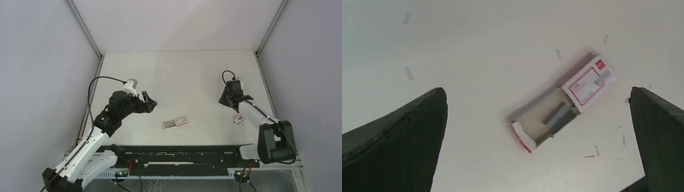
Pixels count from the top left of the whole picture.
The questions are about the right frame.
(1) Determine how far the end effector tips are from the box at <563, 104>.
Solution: 22.0 cm.
